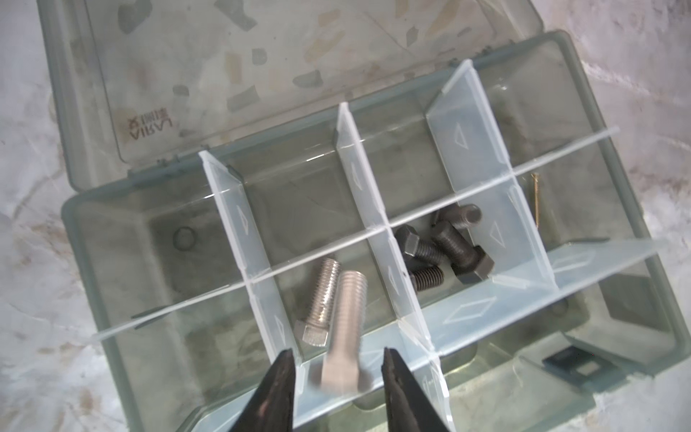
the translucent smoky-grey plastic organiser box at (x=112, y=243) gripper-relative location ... 128 mm to the left / 18 mm up / 60 mm forward.
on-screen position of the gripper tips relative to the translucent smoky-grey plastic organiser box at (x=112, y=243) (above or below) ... Below.
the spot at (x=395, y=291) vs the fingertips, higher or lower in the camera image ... Higher.
